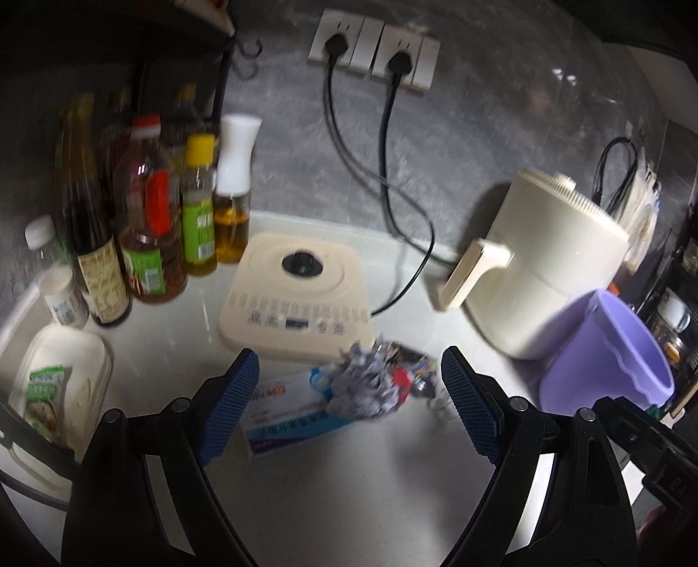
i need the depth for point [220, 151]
285mm
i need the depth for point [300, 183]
395mm
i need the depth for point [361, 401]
193mm
